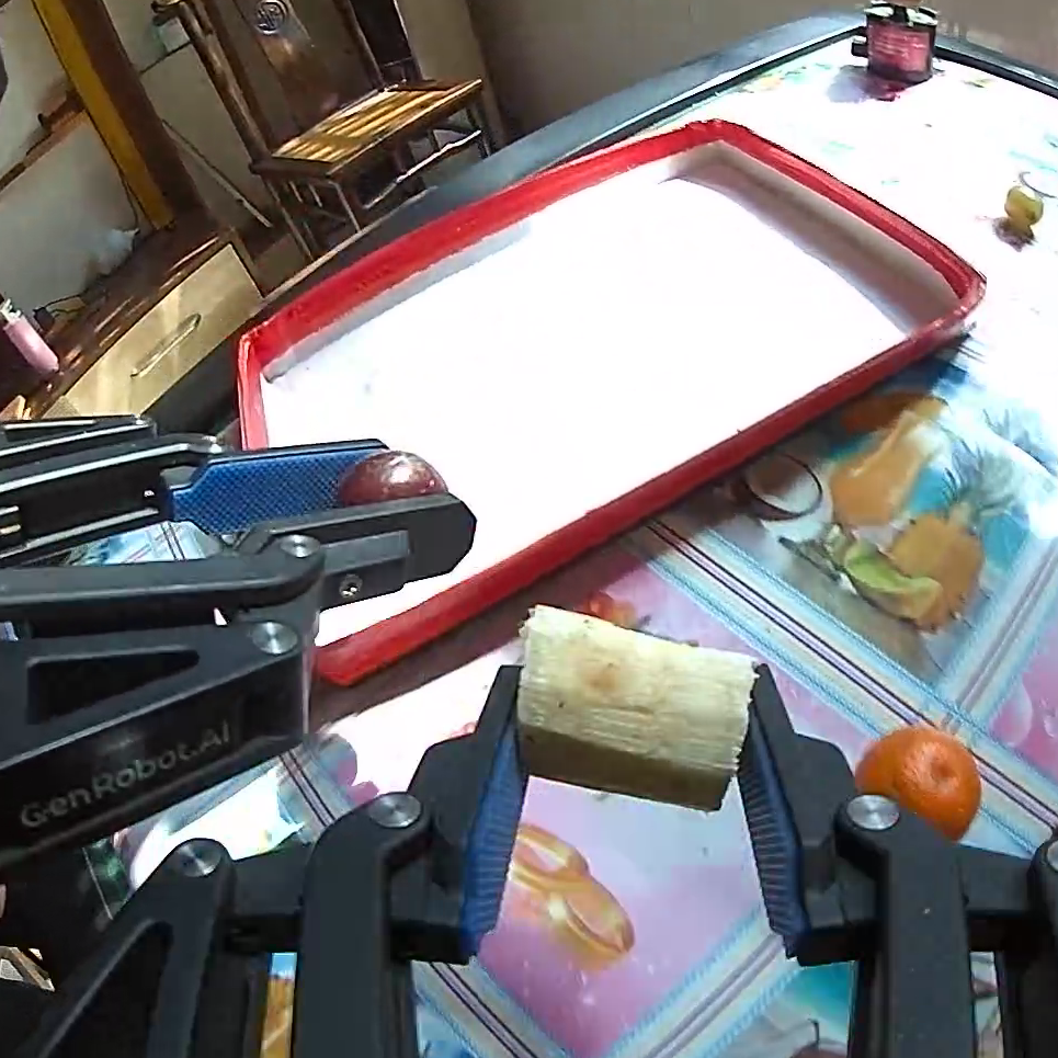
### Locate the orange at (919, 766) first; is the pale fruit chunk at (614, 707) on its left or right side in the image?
left

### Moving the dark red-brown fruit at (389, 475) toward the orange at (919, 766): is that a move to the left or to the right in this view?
right

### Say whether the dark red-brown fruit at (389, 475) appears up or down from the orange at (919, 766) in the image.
up

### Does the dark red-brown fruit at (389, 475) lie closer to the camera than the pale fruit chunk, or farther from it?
farther

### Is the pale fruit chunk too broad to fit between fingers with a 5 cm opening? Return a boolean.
false

